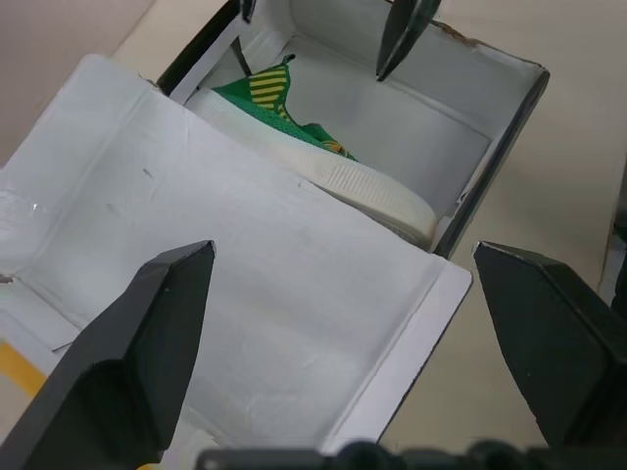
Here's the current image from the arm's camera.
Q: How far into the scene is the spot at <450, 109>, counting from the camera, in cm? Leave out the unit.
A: 26.9
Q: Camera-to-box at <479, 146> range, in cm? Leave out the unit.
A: 25.9
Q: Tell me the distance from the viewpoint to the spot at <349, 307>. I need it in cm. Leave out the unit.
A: 14.9
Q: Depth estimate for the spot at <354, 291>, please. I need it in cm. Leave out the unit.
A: 15.0
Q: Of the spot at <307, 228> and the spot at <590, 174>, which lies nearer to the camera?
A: spot at <307, 228>
